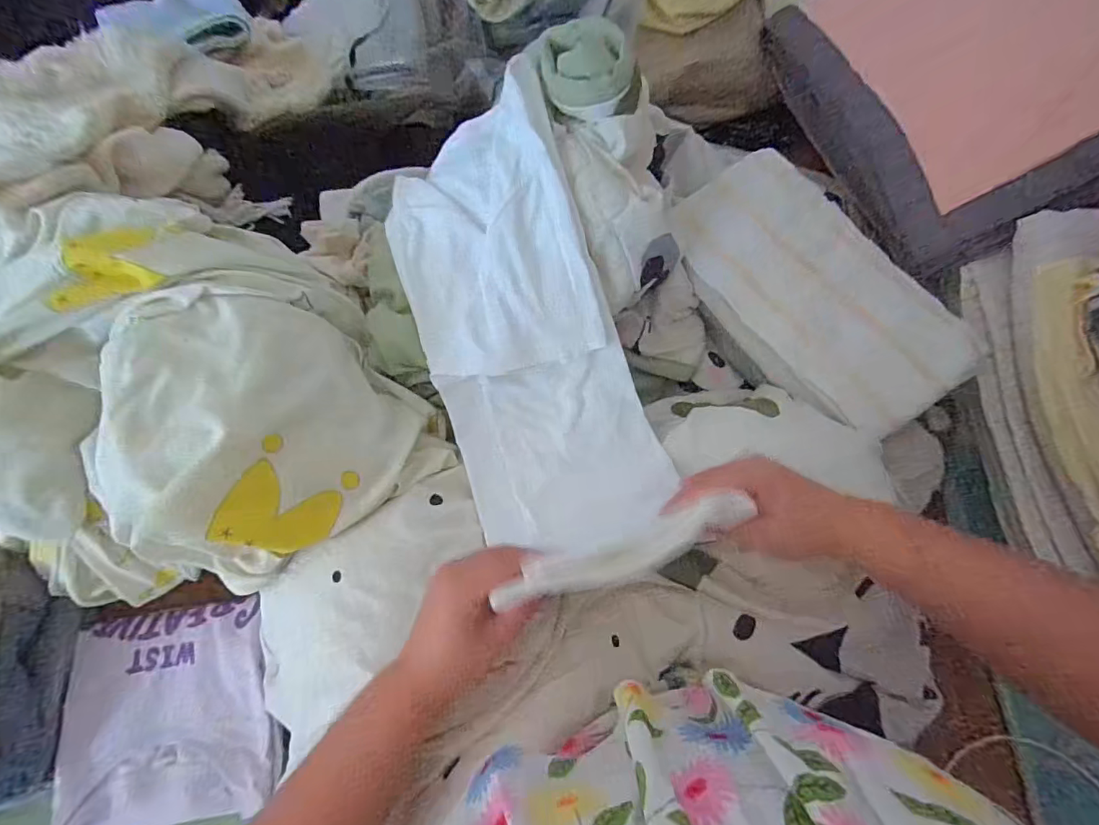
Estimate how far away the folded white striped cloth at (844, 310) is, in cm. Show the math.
Opposite edges: (696, 191), (928, 409)
Physical size ~ 34.6 cm
Size in pixels = sqrt((928 - 696)**2 + (409 - 191)**2) = 318 px
Focal length ~ 500 px
Depth = focal length * physical size / size in pixels = 500 * 34.6 / 318 = 54.4 cm
